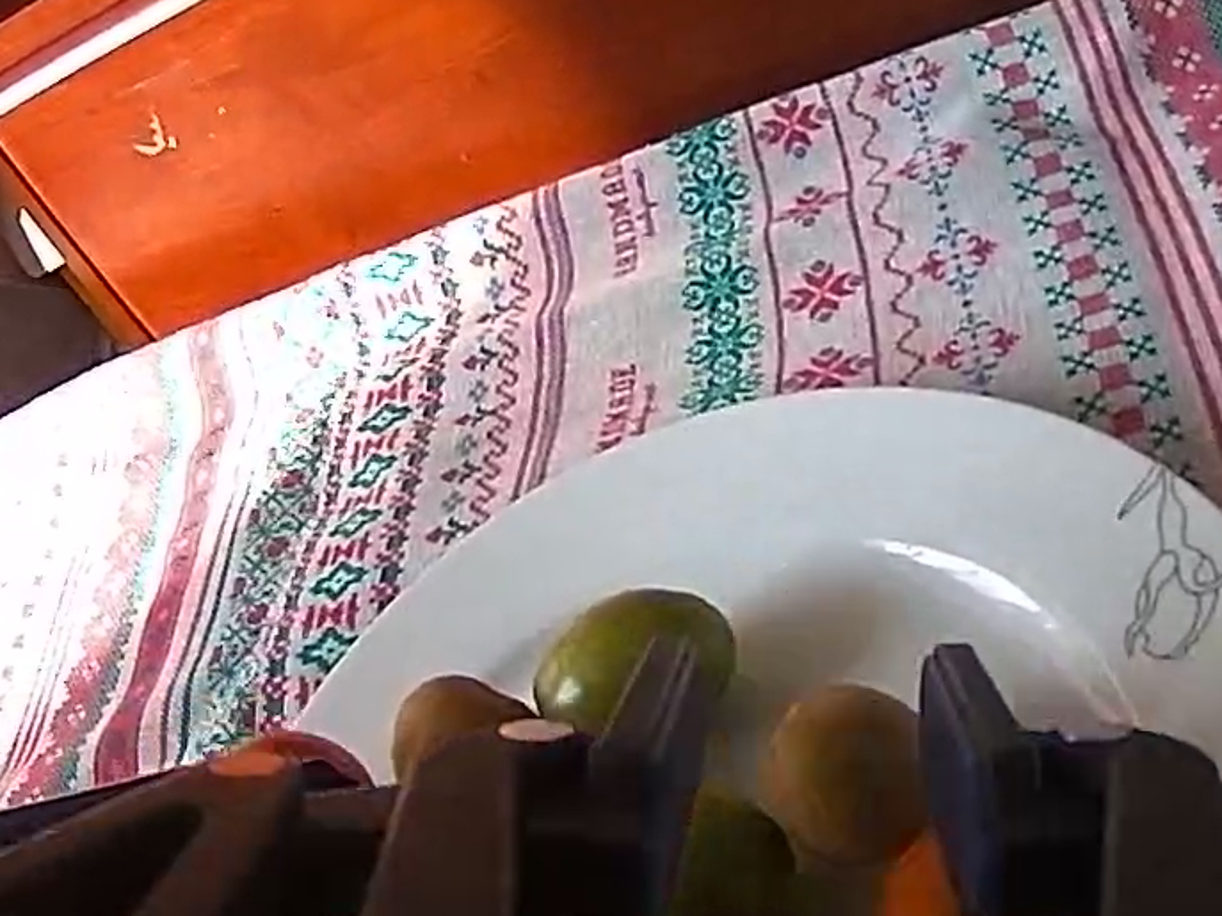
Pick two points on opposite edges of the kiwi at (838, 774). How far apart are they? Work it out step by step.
Actual size ≈ 2.8 cm
Opposite edges: (829, 687), (850, 871)
Apparent size = √((850 − 829)² + (871 − 687)²) = 185 px
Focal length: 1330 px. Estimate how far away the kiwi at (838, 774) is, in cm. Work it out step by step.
Distance = focal length × actual size / apparent size = 1330 × 2.8 / 185 = 20.1 cm
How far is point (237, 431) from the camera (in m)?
0.357
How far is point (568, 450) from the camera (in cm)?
29.4
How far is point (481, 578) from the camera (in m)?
0.263
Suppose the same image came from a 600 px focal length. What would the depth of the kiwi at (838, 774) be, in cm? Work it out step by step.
Distance = focal length × actual size / apparent size = 600 × 2.8 / 185 = 9.1 cm
